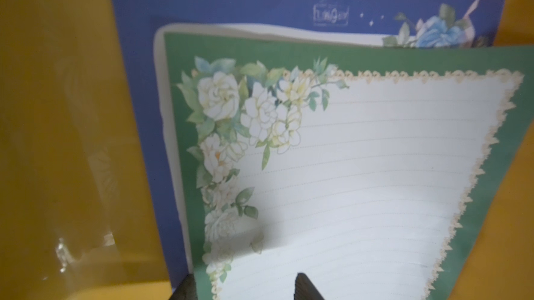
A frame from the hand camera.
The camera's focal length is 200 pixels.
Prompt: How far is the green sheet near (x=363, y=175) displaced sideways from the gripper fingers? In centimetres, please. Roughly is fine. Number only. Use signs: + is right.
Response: +6

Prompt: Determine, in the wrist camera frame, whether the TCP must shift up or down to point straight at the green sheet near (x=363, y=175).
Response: up

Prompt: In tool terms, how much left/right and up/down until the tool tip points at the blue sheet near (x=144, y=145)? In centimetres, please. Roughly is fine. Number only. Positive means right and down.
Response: (-4, -6)

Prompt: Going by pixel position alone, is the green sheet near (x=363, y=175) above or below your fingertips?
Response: above

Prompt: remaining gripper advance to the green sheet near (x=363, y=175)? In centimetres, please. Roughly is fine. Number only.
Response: 3

